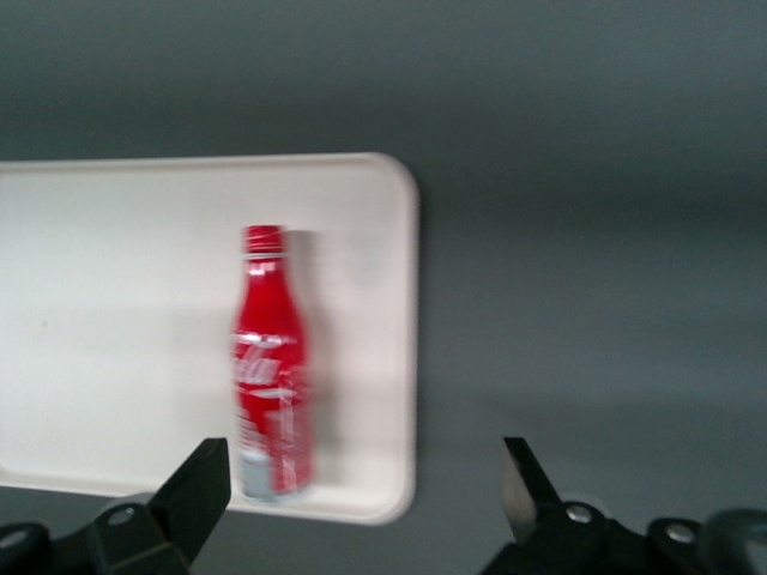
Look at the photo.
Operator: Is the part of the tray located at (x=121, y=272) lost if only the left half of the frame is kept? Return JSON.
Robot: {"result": "no"}
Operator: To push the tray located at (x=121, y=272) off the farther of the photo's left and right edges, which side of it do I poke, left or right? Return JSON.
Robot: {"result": "left"}
